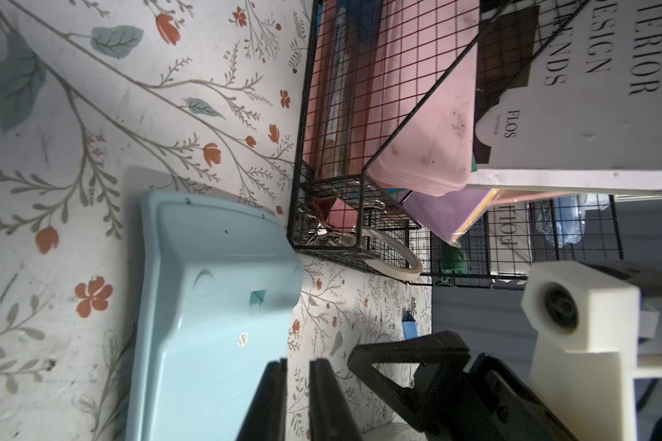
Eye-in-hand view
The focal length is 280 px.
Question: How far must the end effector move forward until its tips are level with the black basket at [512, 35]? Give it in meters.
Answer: 0.25 m.

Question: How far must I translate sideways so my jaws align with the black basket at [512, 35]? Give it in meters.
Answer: 0.21 m right.

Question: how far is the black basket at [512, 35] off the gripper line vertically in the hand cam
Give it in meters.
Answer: 0.12 m up.

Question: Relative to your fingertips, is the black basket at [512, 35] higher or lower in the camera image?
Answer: Higher.

